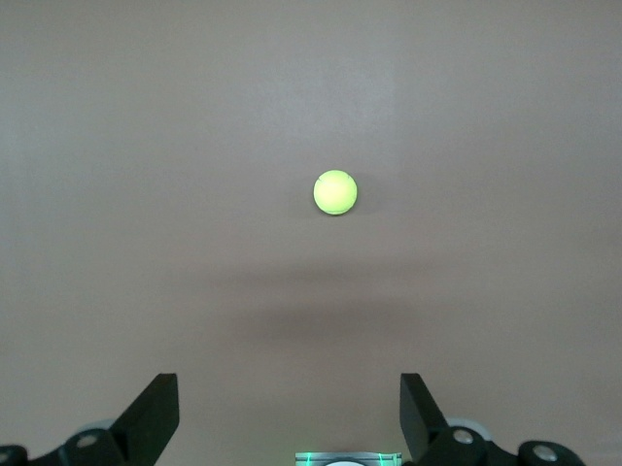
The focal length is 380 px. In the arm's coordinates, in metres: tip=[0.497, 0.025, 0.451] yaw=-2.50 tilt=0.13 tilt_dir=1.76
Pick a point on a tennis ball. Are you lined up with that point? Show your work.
Tennis ball: pixel (335, 189)
Spot straight below the gripper: (323, 219)
Error right in the picture ≈ 0.019 m
Error up in the picture ≈ 0.049 m
Picture right, in the arm's axes = (cos(yaw), sin(yaw)) = (cos(-2.50), sin(-2.50)) = (-0.801, -0.598)
Picture up, in the arm's axes = (-sin(yaw), cos(yaw)) = (0.598, -0.801)
Move = error right × picture right + error up × picture up = 0.019 × (-0.801, -0.598) + 0.049 × (0.598, -0.801) = (0.014, -0.051) m
Target = tip + move = (0.497, 0.025) + (0.014, -0.051) = (0.511, -0.026) m
Length of the move = √(0.014² + (-0.051)²) = 0.053 m
Lined up (within 0.02 m)? 0.053 ≥ 0.02, so no
